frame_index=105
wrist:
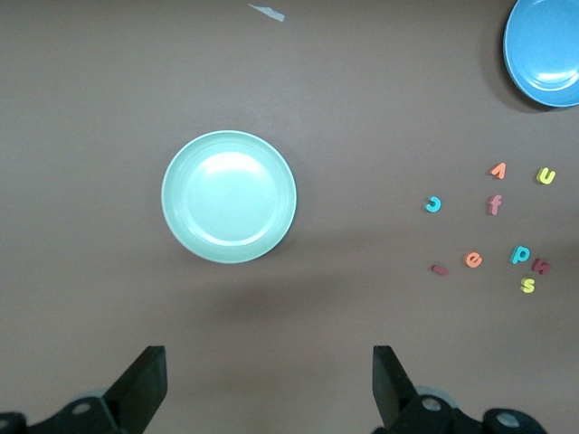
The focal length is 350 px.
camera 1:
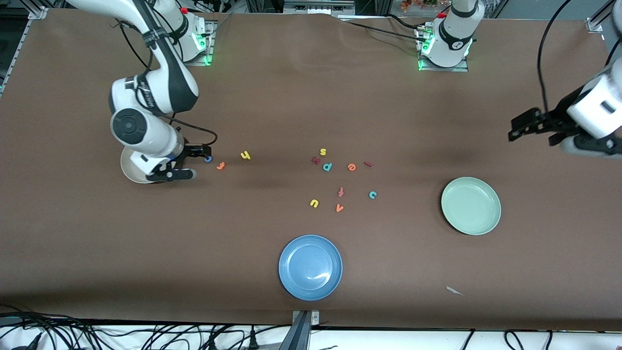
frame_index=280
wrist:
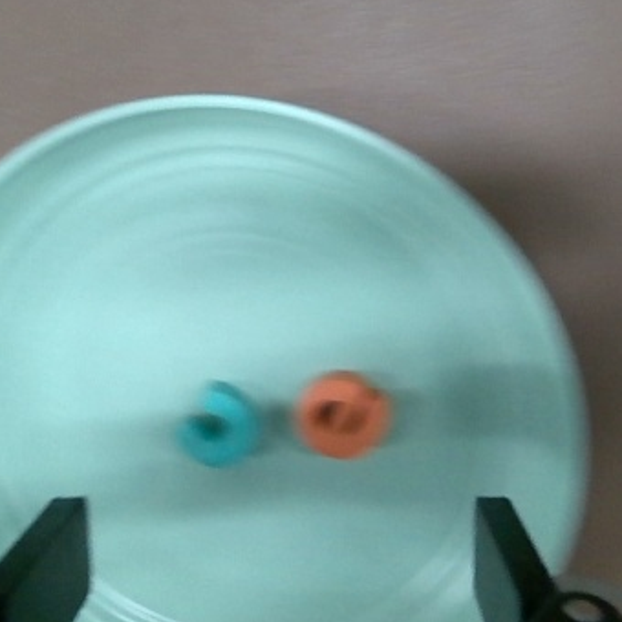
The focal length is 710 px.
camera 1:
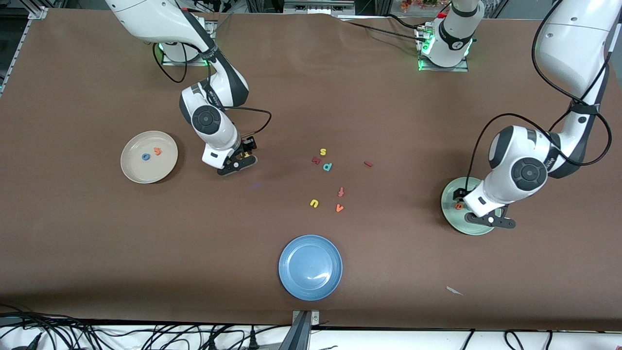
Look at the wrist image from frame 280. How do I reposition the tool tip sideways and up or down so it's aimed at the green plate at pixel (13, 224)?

Left by 8 centimeters and up by 7 centimeters.

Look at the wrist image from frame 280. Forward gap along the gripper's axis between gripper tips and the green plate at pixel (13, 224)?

4 centimeters.

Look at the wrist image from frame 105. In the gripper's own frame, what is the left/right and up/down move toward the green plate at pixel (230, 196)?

Left by 9 centimeters and up by 7 centimeters.

